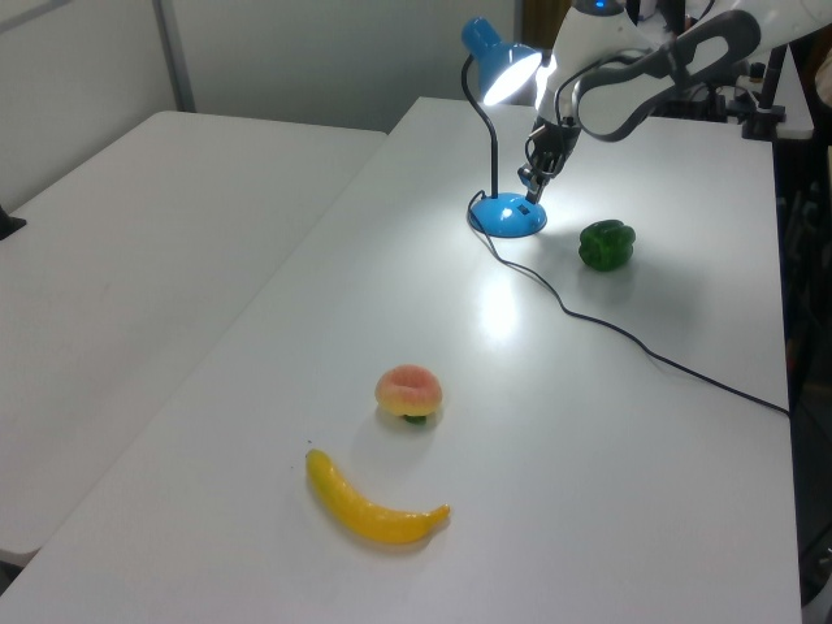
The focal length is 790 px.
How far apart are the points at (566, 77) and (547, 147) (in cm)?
12.5
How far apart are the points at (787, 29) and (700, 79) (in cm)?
10.9
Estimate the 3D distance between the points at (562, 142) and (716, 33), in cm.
32.5
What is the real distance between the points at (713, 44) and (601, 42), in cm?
18.7
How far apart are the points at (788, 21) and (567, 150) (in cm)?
38.8
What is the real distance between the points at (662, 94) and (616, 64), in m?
0.090
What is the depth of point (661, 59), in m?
0.993
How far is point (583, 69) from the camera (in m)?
1.135
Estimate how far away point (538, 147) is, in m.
1.257
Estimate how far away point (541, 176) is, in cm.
131.0
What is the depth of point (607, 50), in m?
1.116
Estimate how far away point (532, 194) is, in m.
1.347
